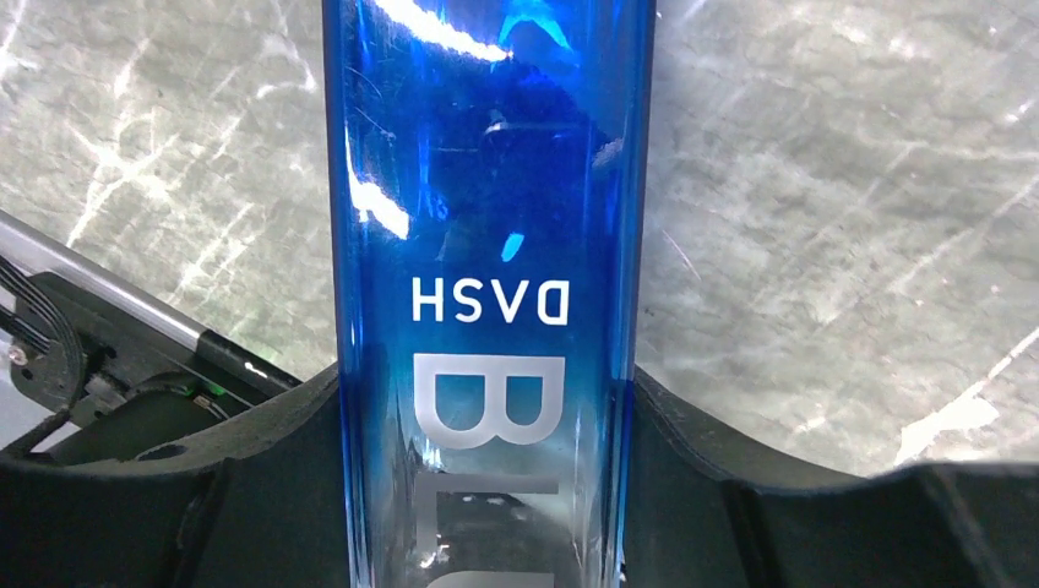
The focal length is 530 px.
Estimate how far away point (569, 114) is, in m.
0.095
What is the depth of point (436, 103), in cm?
9.4
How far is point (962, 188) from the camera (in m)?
0.151
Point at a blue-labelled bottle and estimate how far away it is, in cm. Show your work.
Location: (488, 91)
Endpoints: (337, 294), (635, 294)
Size in the image = 635 - 337 = 298 px
Physical size ≈ 5.7 cm
Distance = focal length * physical size / size in the image = 530 * 5.7 / 298 = 10.1 cm
